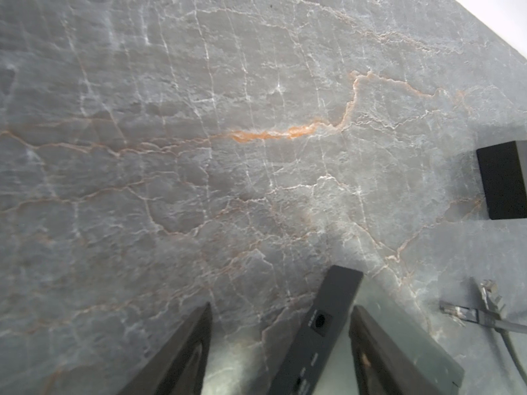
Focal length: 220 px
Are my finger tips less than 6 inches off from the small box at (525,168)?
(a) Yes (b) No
b

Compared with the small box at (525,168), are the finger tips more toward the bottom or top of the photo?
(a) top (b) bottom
b

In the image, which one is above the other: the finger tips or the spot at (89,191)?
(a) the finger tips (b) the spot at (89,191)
b

